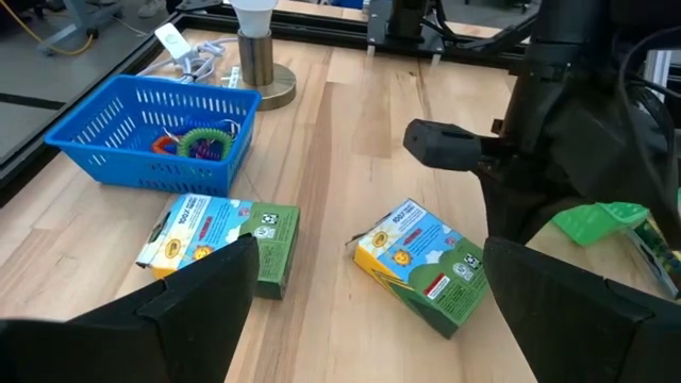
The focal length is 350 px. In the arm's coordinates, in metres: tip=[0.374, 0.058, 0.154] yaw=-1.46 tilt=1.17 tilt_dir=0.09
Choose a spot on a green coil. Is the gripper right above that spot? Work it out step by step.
Green coil: pixel (204, 133)
Going straight down, the gripper lands: below the picture
Error right in the picture: about -0.132 m
Error up in the picture: about 0.196 m
Picture right, in the arm's axes = (cos(yaw), sin(yaw)) = (cos(-1.46), sin(-1.46)) = (0.111, -0.994)
Picture up, in the arm's axes = (-sin(yaw), cos(yaw)) = (0.994, 0.111)
Move = error right * picture right + error up * picture up = -0.132 * (0.111, -0.994) + 0.196 * (0.994, 0.111) = (0.180, 0.153) m
New position = tip + move = (0.374, 0.058) + (0.180, 0.153) = (0.554, 0.211) m
Distance to move = sqrt(0.180^2 + 0.153^2) = 0.236 m
Lined up (within 0.02 m)? 0.236 >= 0.02, so no
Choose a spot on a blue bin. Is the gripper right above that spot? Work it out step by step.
Blue bin: pixel (110, 129)
Going straight down, the gripper lands: below the picture
Error right in the picture: about -0.238 m
Error up in the picture: about 0.225 m
Picture right, in the arm's axes = (cos(yaw), sin(yaw)) = (cos(-1.46), sin(-1.46)) = (0.111, -0.994)
Picture up, in the arm's axes = (-sin(yaw), cos(yaw)) = (0.994, 0.111)
Move = error right * picture right + error up * picture up = -0.238 * (0.111, -0.994) + 0.225 * (0.994, 0.111) = (0.197, 0.262) m
New position = tip + move = (0.374, 0.058) + (0.197, 0.262) = (0.571, 0.320) m
Distance to move = sqrt(0.197^2 + 0.262^2) = 0.328 m
Lined up (within 0.02 m)? 0.328 >= 0.02, so no
